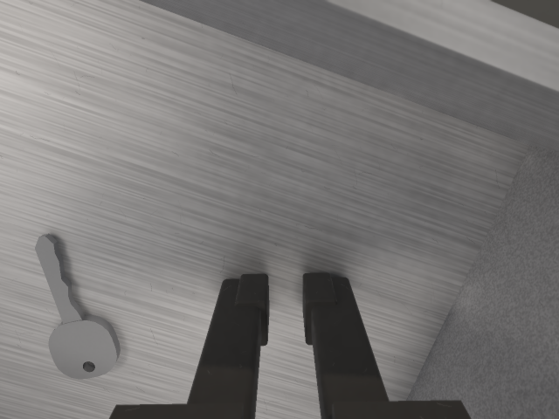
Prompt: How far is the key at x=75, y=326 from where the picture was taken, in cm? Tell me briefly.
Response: From the viewpoint of this photo, the key at x=75, y=326 is 14.4 cm away.

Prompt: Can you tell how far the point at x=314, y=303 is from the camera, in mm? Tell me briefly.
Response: Looking through the camera, the point at x=314, y=303 is about 126 mm away.

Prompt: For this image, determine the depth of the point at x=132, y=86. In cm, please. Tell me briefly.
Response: Seen from the camera, the point at x=132, y=86 lies at a depth of 12.9 cm.

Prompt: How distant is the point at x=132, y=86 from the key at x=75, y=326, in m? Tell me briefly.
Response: Straight-line distance, the key at x=75, y=326 to the point at x=132, y=86: 0.078 m.

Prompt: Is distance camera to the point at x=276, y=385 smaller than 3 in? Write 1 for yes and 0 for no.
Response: 0

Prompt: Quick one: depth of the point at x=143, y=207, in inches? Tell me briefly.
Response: The depth of the point at x=143, y=207 is 5.5 in.

